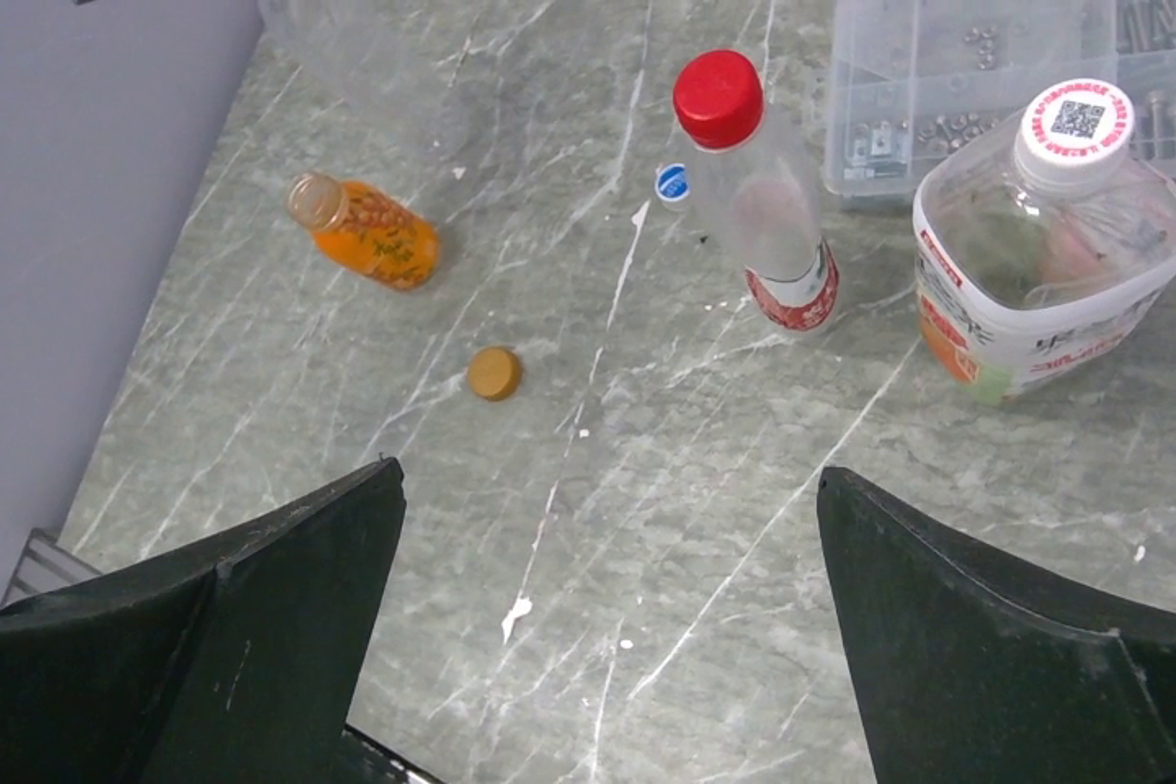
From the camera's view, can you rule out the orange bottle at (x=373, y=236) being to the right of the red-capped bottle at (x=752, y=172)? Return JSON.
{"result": "yes"}
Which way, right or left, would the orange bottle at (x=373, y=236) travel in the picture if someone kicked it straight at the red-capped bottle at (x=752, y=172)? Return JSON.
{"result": "right"}
